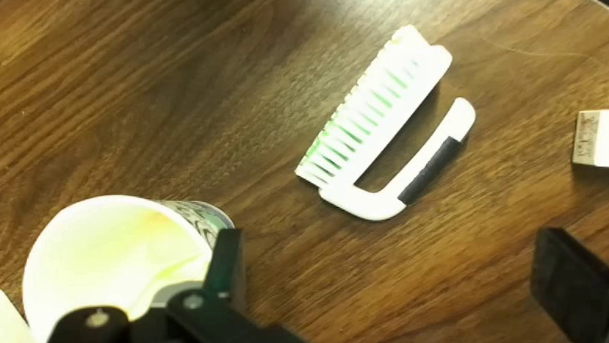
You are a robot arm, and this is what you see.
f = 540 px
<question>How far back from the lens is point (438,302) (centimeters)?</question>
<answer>33.4cm.</answer>
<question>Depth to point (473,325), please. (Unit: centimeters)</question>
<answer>33.4cm or so.</answer>
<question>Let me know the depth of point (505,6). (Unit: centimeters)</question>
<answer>Point (505,6) sits about 32.3cm away.</answer>
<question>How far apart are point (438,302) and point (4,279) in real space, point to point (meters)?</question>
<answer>I get 0.282m.</answer>
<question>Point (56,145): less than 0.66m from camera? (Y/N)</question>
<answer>Y</answer>
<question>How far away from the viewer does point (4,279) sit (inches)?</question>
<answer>It's roughly 13.8in from the lens.</answer>
